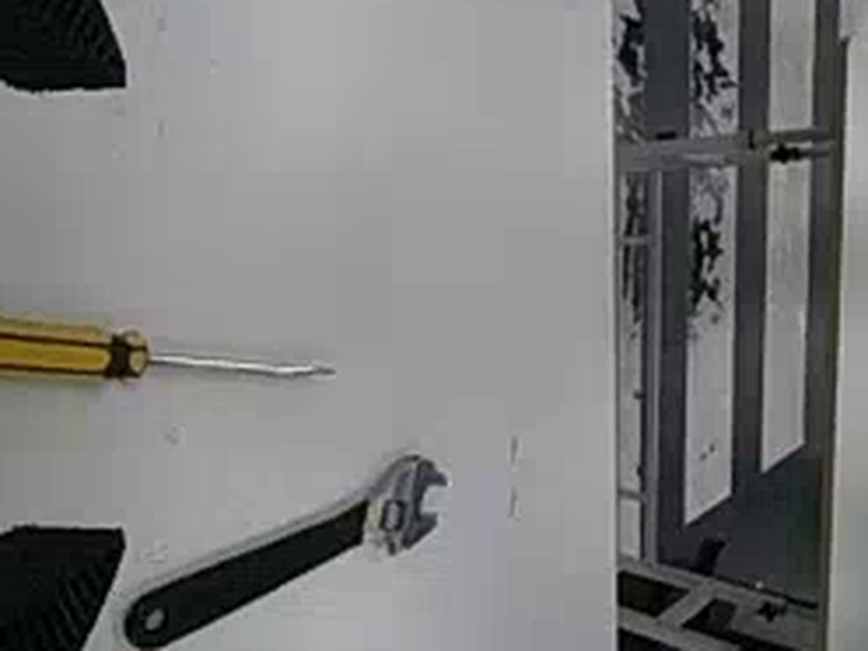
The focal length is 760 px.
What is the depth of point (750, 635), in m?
2.496
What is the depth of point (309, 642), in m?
0.385
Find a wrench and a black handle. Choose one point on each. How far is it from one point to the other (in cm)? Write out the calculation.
Wrench: pixel (383, 519), depth ≈ 40.6 cm
Black handle: pixel (187, 603), depth ≈ 32.4 cm
Offset in the image plane ≈ 8.3 cm
Depth offset = 40.6 − 32.4 = 8.2 cm
Straight-line distance = √(offset in the image plane² + depth offset²) = √(8.3² + 8.2²) = 11.7 cm
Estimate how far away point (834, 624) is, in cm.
114.6
